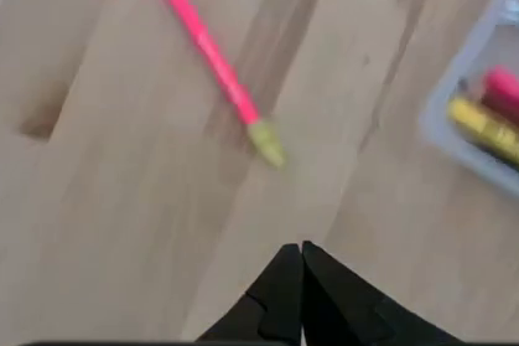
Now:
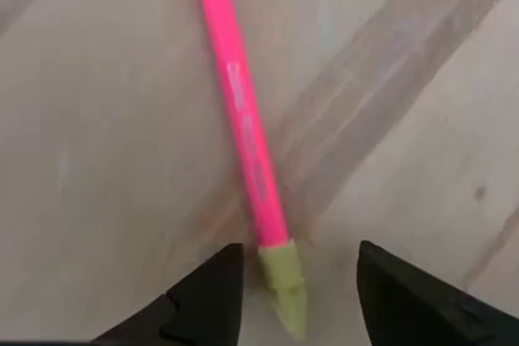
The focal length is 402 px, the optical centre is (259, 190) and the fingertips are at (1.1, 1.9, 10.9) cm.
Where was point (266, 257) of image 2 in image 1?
[249, 132]
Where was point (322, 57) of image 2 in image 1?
[248, 19]
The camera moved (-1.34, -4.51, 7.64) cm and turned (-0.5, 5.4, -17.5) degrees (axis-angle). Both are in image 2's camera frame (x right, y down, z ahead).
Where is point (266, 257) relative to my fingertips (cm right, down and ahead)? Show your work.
Match in image 1: (249, 132)
Lens distortion: small
Without the rotation = (249, 132) rotated by (0.5, -5.4, 17.5) degrees = (230, 122)
Disparity in y = 122 - 257 = -135 px
Pixels from centre = 122 - 190 = -68 px
Depth = (focal length × move down - pixels from centre × move ahead) / disparity = (402 × (-4.51) - (-68) × 7.64) / (-135) = (-1813.02 - (-519.52)) / (-135) = -1293.5 / (-135) = 9.6 cm
Right of the camera = (x - centre x) × depth / focal length = (266 - 259) × 9.6 / 402 = 0.2 cm
Down from the camera = (y - centre y) × depth / focal length = (257 - 190) × 9.6 / 402 = 1.6 cm
From the fingertips = (right, down, depth) - fingertips = (0.2, 1.6, 9.6) - (1.1, 1.9, 10.9) = (-0.9, -0.3, -1.3) cm
Between the fingers? yes
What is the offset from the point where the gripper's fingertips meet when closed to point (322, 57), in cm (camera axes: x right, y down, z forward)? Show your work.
Match in image 1: (248, 19)
Lens distortion: small
Without the rotation = (248, 19) rotated by (0.5, -5.4, 17.5) degrees = (263, 14)
Disparity in x = 263 - 322 = -59 px
Pixels from centre = 263 - 259 = 4 px
Depth = (focal length × move right - pixels from centre × move ahead) / disparity = (402 × (-1.34) - 4 × 7.64) / (-59) = (-538.68 - 30.56) / (-59) = -569.24 / (-59) = 9.6 cm
Right of the camera = (x - centre x) × depth / focal length = (322 - 259) × 9.6 / 402 = 1.5 cm
Down from the camera = (y - centre y) × depth / focal length = (57 - 190) × 9.6 / 402 = -3.2 cm
From the fingertips = (right, down, depth) - fingertips = (1.5, -3.2, 9.6) - (1.1, 1.9, 10.9) = (0.4, -5.1, -1.3) cm
Between the fingers? no
